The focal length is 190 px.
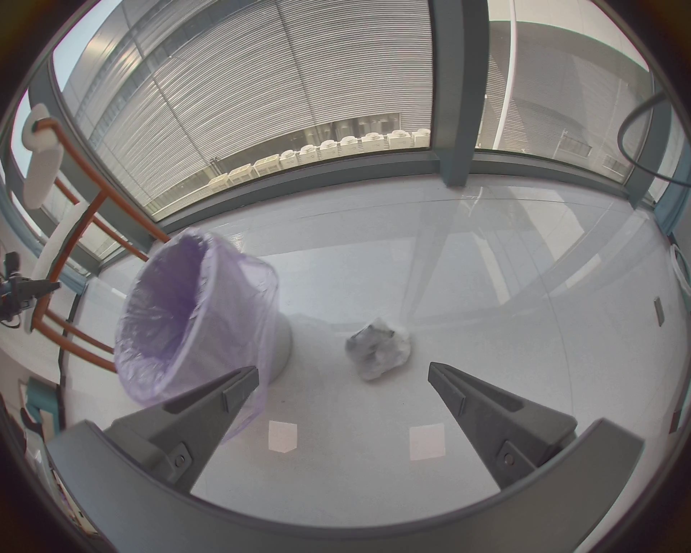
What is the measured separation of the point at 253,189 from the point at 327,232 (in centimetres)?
36.1

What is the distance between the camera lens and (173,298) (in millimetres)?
236

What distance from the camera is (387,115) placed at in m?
0.439

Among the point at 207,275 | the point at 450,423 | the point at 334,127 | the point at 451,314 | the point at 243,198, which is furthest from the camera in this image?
the point at 243,198

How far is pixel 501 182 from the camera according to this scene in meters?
0.450

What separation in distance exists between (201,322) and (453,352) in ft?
1.184

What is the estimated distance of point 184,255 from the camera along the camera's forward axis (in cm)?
21.5

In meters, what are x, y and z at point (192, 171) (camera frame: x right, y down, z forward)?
(-0.613, -0.427, 0.563)

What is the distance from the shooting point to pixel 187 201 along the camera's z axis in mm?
680

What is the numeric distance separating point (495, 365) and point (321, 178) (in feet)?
2.144

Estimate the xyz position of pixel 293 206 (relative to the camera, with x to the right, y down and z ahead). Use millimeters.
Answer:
(-161, -224, 564)

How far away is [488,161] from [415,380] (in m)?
0.663

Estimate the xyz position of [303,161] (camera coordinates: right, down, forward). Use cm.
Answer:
(-13.9, -40.1, 58.1)

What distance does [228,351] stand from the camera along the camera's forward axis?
0.164 metres

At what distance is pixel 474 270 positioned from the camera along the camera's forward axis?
34.5 cm

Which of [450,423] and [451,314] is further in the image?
[451,314]

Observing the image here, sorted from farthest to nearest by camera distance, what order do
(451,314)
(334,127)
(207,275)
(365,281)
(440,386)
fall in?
(334,127)
(365,281)
(451,314)
(207,275)
(440,386)

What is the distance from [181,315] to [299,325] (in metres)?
0.219

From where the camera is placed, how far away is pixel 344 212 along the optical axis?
1.638 feet

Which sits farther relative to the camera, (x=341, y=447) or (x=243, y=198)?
(x=243, y=198)

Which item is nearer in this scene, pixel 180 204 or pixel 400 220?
pixel 400 220

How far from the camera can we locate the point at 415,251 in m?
0.396

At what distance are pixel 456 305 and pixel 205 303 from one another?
0.384 metres
